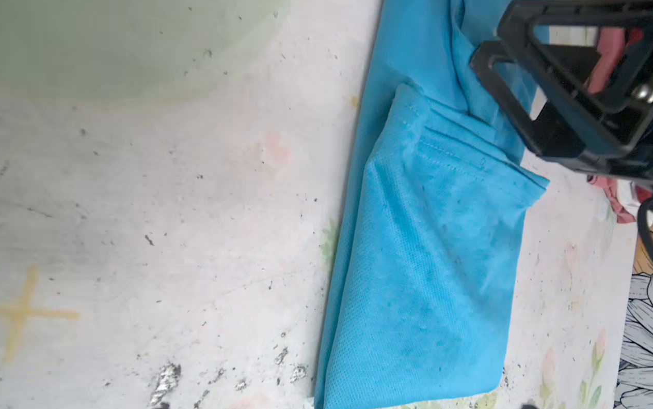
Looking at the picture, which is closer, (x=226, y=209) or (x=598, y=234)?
(x=226, y=209)

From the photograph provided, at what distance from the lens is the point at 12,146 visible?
0.418 ft

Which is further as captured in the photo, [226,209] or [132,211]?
[226,209]

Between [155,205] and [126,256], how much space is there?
0.023m

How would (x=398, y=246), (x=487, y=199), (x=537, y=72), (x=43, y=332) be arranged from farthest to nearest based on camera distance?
(x=487, y=199)
(x=398, y=246)
(x=537, y=72)
(x=43, y=332)

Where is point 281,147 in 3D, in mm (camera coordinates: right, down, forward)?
(-23, -27, 186)

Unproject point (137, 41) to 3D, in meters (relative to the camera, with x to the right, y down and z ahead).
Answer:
(-0.075, -0.060, 0.148)

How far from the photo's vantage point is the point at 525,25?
0.165 meters

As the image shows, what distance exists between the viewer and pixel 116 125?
0.474 ft

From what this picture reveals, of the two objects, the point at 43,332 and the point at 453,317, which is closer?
the point at 43,332

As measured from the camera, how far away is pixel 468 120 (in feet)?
0.783

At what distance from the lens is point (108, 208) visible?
0.143 meters

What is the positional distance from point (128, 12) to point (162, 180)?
62 millimetres

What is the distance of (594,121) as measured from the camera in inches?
5.94

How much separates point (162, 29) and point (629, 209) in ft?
1.982

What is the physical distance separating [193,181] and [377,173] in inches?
3.79

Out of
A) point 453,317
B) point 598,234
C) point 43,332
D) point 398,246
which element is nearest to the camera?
point 43,332

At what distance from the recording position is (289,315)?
0.626 ft

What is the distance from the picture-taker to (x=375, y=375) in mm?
201

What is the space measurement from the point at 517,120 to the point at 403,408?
211 millimetres

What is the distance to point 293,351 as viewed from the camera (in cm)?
19.3

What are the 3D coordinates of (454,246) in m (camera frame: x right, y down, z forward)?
(0.092, 0.028, 0.244)

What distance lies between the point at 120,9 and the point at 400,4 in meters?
0.151
